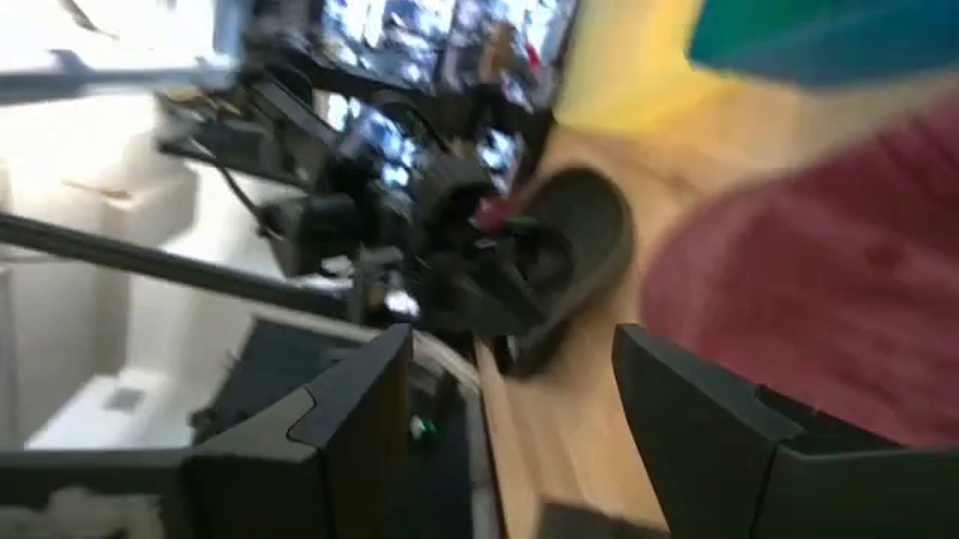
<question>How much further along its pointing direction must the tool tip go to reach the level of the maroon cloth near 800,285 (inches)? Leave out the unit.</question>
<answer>3</answer>
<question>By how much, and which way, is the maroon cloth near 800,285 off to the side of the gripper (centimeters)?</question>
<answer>right by 11</answer>
